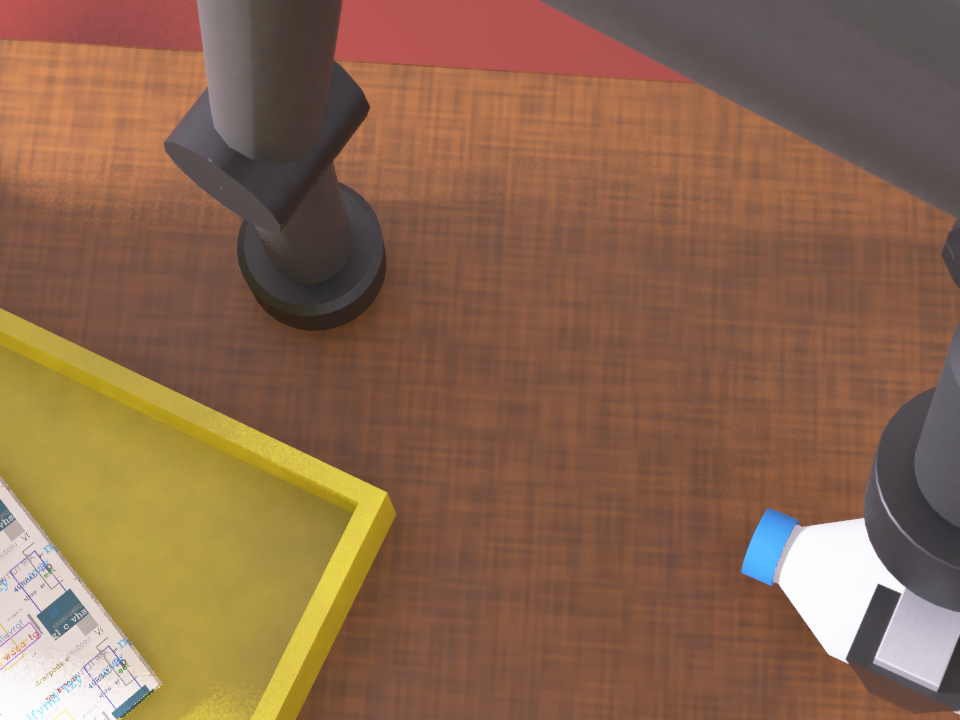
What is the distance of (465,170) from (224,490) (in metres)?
0.200

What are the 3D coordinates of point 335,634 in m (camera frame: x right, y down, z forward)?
(-0.067, 0.126, 0.597)

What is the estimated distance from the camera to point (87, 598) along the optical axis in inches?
23.43

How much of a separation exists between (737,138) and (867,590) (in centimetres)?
26.1

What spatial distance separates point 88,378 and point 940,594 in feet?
1.213

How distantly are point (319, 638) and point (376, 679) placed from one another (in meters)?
0.066

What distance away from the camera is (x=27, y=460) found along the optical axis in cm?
62.0

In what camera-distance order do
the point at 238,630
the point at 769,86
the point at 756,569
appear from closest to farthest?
the point at 769,86, the point at 756,569, the point at 238,630

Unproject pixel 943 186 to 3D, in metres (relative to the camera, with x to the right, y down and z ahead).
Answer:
(0.099, -0.037, 0.277)

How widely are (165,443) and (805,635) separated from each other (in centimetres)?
31.6

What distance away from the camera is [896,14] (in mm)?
259

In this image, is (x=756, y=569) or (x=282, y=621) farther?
(x=282, y=621)

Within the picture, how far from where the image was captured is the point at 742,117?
2.195 feet

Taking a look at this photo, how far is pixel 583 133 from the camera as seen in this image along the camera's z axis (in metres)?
0.666

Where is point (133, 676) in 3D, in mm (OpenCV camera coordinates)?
(-157, 143, 587)

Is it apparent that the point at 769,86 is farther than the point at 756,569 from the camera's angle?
No

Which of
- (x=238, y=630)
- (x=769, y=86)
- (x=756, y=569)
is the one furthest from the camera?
(x=238, y=630)

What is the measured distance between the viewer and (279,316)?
0.624 metres

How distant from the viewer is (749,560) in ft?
1.762

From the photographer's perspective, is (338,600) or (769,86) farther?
(338,600)

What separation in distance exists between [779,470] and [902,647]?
0.206 m

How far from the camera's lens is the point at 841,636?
511 mm

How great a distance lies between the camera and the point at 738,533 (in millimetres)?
618
